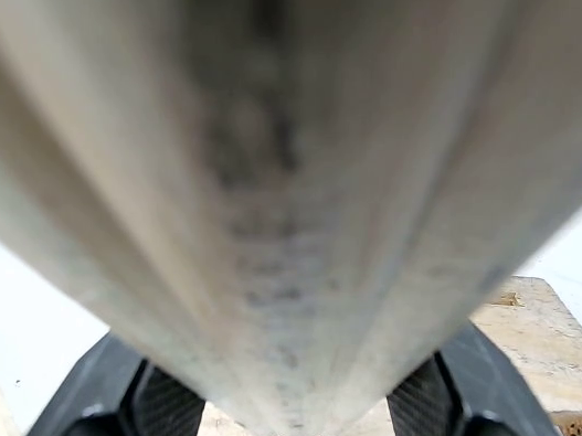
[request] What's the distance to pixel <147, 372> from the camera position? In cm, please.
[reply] 5.9 centimetres
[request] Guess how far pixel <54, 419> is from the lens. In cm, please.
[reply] 5.2 centimetres
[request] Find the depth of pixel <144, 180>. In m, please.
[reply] 0.035 metres
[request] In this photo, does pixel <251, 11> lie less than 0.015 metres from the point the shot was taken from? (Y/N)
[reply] N
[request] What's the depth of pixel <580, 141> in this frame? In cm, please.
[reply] 3.2 centimetres
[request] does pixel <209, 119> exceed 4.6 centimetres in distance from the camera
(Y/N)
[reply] N
